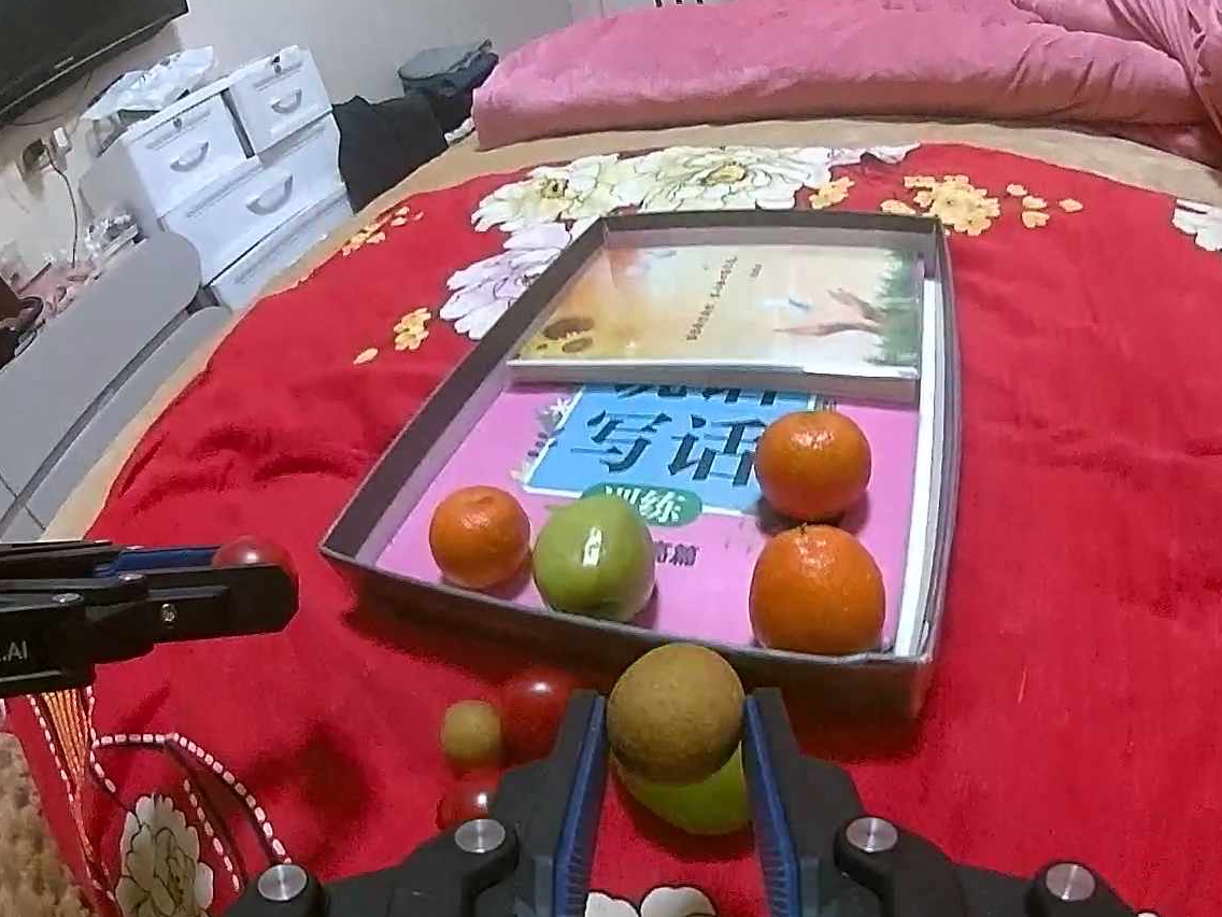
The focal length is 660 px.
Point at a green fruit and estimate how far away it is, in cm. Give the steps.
Location: (593, 565)
Edge pixels: (533, 558), (653, 558)
Apparent size = 653 - 533 = 120 px
Physical size ≈ 3.8 cm
Depth = focal length × physical size / apparent size = 660 × 3.8 / 120 = 20.9 cm
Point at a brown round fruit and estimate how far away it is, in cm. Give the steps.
Location: (677, 706)
Edge pixels: (675, 644), (675, 785)
Apparent size = 785 - 644 = 141 px
Physical size ≈ 2.6 cm
Depth = focal length × physical size / apparent size = 660 × 2.6 / 141 = 12.2 cm
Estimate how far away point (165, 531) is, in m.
0.317
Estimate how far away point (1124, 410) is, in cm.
23.8
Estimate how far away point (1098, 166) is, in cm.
44.2
